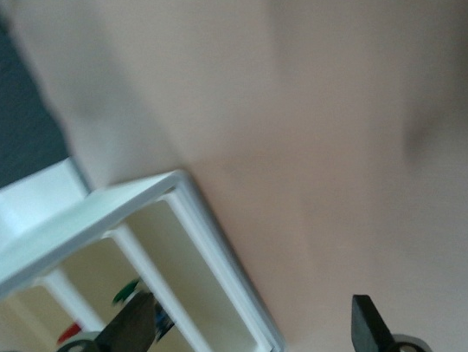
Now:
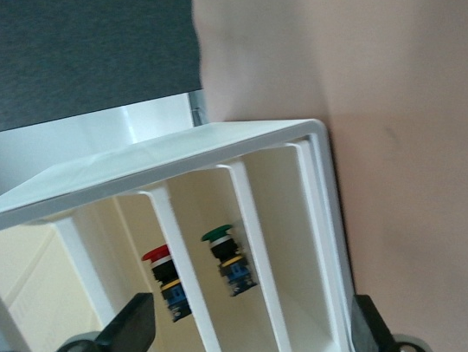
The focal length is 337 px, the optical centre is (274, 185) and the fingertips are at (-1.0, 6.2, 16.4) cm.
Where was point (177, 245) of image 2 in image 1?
[86, 316]
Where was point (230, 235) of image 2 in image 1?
[138, 288]
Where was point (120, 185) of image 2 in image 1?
[13, 280]
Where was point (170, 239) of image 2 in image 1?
[79, 314]
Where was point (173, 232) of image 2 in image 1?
[80, 306]
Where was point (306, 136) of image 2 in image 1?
[174, 186]
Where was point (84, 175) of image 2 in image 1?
out of view
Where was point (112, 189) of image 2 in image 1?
[6, 286]
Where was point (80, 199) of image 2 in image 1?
out of view
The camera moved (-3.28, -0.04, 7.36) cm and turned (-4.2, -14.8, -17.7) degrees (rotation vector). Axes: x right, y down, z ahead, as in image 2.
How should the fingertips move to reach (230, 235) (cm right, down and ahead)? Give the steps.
In image 1: (138, 288)
Lens distortion: small, but the parallax is too slight for a reliable depth
Depth ≈ 38.5 cm
Right of the camera = (x - centre x) · depth / focal length = (230 - 274) · 38.5 / 337 = -5.0 cm
Down from the camera = (y - centre y) · depth / focal length = (235 - 185) · 38.5 / 337 = 5.7 cm
From the fingertips = (right, down, depth) - fingertips = (-5.0, 5.7, 38.5) - (-1.0, 6.2, 16.4) = (-4.0, -0.5, 22.1) cm
Between the fingers? no
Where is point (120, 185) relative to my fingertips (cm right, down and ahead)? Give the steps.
In image 1: (13, 280)
Lens distortion: small
Without the rotation = (13, 280) rotated by (4.2, 14.8, 17.7) degrees = (122, 184)
Parallax in x = 122 - 120 = 2 px, too small to triangulate
Depth ≈ 23.7 cm
Right of the camera = (x - centre x) · depth / focal length = (120 - 274) · 23.7 / 337 = -10.8 cm
Down from the camera = (y - centre y) · depth / focal length = (185 - 185) · 23.7 / 337 = 0.0 cm
From the fingertips = (right, down, depth) - fingertips = (-10.8, 0.0, 23.7) - (-1.0, 6.2, 16.4) = (-9.8, -6.2, 7.3) cm
Between the fingers? no
